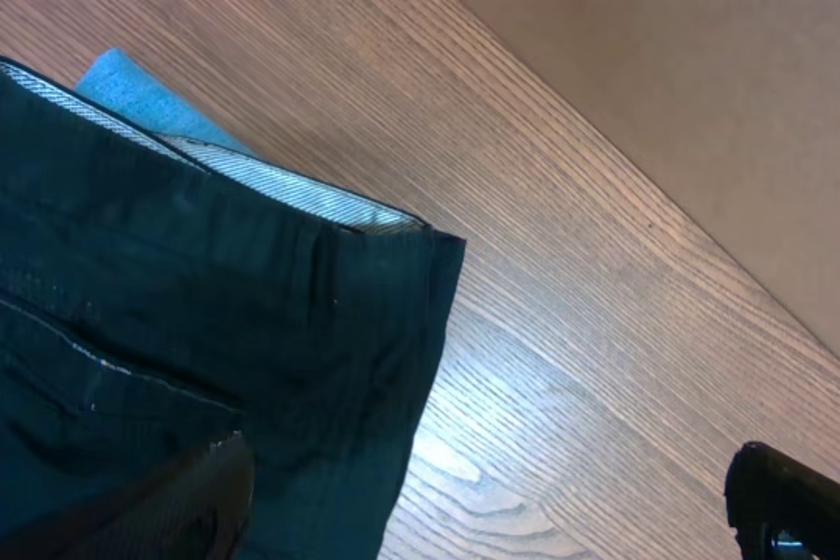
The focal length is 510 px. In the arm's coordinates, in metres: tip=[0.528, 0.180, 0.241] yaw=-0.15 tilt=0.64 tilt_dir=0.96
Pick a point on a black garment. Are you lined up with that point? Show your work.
Black garment: at (209, 311)
Spot straight below the gripper: (387, 384)
Gap right in the picture ≈ -0.083 m
Gap up in the picture ≈ 0.035 m
Picture right, in the arm's axes = (cos(yaw), sin(yaw)) = (cos(-0.15), sin(-0.15)) = (0.989, -0.149)
Picture up, in the arm's axes = (-sin(yaw), cos(yaw)) = (0.149, 0.989)
Move = gap right × picture right + gap up × picture up = -0.083 × (0.989, -0.149) + 0.035 × (0.149, 0.989) = (-0.077, 0.047) m
Target = tip + move = (0.528, 0.180) + (-0.077, 0.047) = (0.451, 0.227) m
Distance to move = √((-0.077)² + 0.047²) = 0.090 m
Lined up (within 0.02 m)? 0.090 ≥ 0.02, so no
